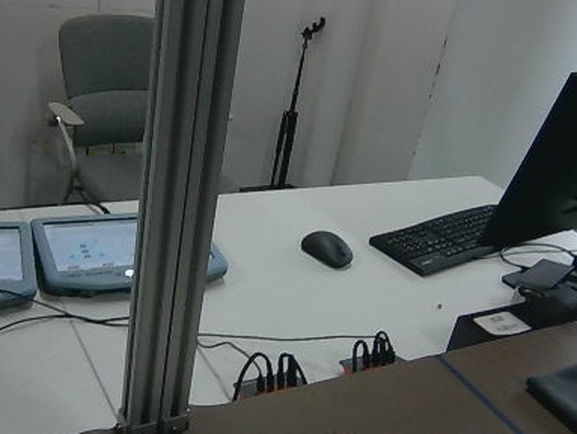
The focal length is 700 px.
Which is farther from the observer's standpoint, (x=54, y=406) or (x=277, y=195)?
(x=277, y=195)

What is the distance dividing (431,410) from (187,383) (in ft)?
0.887

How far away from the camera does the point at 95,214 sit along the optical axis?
1.119m

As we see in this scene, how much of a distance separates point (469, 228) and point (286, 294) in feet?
1.468

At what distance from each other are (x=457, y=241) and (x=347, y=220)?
0.201 m

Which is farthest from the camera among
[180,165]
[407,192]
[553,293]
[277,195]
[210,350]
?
[407,192]

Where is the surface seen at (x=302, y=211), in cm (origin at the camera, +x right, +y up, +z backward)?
(2.5, 1.0, -130.5)

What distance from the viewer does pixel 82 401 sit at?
73.9cm

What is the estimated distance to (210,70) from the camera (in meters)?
0.535

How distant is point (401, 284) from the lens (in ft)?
3.747

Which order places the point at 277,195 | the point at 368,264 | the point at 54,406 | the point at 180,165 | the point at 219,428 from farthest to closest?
the point at 277,195 → the point at 368,264 → the point at 54,406 → the point at 219,428 → the point at 180,165

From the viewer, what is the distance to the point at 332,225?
1.279 meters

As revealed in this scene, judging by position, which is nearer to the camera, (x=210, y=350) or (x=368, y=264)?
(x=210, y=350)

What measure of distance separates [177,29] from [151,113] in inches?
2.67

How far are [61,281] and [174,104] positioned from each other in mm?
490

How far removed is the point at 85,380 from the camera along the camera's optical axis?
768 millimetres

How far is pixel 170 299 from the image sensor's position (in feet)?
2.023

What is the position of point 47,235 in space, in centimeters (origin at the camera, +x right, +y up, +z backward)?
(-35.7, -2.8, -102.3)

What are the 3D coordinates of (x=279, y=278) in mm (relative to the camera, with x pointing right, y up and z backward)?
(-14, -96, -1097)

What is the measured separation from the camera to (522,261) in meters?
1.268

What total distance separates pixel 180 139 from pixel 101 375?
36.1cm

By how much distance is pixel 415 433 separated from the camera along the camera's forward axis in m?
0.719

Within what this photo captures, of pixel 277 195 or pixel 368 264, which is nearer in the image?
pixel 368 264
